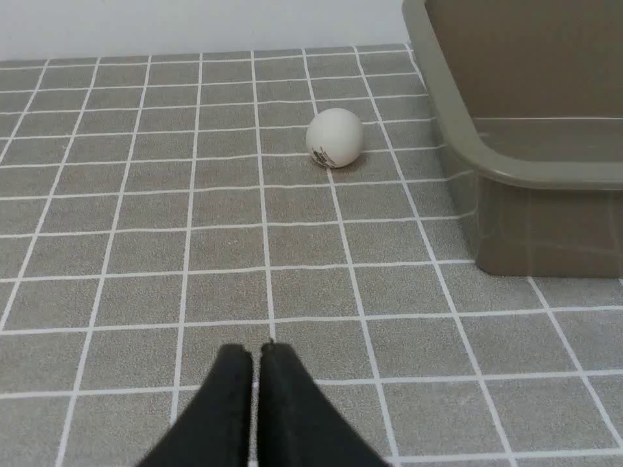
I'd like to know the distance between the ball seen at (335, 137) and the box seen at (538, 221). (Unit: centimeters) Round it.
I get 15 cm.
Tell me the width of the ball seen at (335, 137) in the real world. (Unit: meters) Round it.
0.04 m
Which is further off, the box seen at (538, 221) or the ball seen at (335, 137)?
That would be the ball.
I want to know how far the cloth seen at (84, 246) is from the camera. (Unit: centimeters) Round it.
I'd estimate 35 cm.
